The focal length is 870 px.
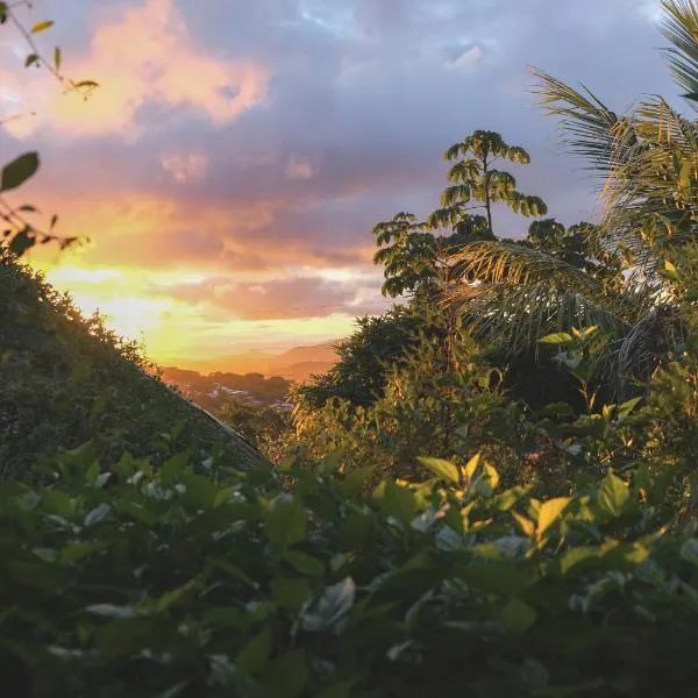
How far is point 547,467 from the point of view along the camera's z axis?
190 inches

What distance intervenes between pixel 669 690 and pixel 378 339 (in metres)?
16.4

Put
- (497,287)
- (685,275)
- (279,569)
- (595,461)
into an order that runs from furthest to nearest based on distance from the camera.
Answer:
1. (497,287)
2. (685,275)
3. (595,461)
4. (279,569)

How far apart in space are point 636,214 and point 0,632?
42.9ft

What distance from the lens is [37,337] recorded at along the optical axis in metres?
5.80

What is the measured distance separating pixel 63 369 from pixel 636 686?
206 inches

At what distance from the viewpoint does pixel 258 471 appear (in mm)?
2533

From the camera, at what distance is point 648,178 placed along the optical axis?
44.9 feet

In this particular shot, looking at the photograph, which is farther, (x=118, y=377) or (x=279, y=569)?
(x=118, y=377)

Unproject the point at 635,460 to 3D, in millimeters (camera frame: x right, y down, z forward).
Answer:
(1515, 587, 4605)

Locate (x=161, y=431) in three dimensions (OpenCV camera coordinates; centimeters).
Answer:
(-126, 55, 584)

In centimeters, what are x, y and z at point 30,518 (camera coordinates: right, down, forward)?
(-76, 41, 209)

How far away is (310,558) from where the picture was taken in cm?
180

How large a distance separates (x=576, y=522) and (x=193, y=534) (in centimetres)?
93

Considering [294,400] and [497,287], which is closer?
[497,287]

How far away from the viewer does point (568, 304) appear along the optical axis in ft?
41.8

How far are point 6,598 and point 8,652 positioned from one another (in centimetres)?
11

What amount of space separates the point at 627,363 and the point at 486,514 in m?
9.08

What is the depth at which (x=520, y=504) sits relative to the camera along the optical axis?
12.5 ft

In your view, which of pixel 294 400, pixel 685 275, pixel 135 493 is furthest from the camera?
pixel 294 400

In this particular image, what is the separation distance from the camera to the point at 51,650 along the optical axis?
163cm

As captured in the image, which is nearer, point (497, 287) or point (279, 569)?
point (279, 569)

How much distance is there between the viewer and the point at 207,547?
2.03 meters
